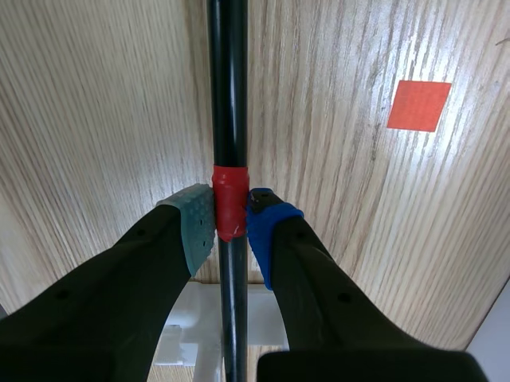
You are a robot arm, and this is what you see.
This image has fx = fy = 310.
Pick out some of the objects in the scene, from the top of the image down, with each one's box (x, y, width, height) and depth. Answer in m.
1. red square sticker: [387, 80, 64, 52], 0.116 m
2. white plastic bracket: [155, 282, 133, 100], 0.147 m

